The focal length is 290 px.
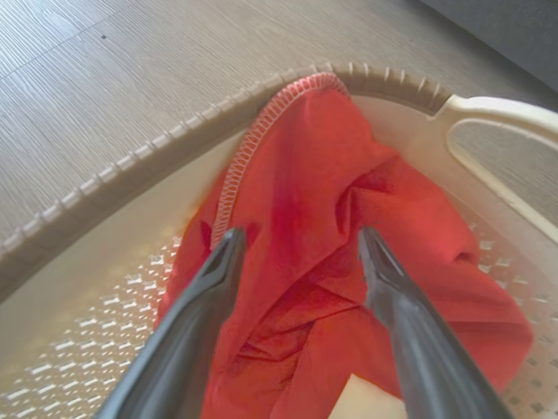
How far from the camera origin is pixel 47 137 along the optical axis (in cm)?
30.3

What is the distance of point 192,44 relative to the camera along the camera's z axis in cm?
36.1

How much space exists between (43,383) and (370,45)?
0.455 meters

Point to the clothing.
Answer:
(313, 157)

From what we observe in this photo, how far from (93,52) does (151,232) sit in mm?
328

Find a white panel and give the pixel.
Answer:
(365,401)

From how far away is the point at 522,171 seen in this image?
0.305 metres

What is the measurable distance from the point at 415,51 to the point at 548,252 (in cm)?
33.5

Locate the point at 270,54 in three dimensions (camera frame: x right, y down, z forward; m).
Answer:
(-0.011, -0.198, 0.361)

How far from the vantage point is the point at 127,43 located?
1.170 ft

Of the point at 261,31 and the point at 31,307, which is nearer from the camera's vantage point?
the point at 31,307

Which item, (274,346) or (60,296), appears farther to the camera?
(274,346)

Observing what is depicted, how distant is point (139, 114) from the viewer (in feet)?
1.041

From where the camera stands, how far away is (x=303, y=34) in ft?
1.241

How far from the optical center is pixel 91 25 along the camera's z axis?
0.366m

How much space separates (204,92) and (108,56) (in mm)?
126

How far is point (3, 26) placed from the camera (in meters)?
0.362

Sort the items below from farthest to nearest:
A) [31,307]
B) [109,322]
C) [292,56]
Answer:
[292,56]
[109,322]
[31,307]

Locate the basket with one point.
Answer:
[114, 174]

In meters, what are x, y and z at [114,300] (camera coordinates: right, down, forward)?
(-0.082, 0.046, 0.153)
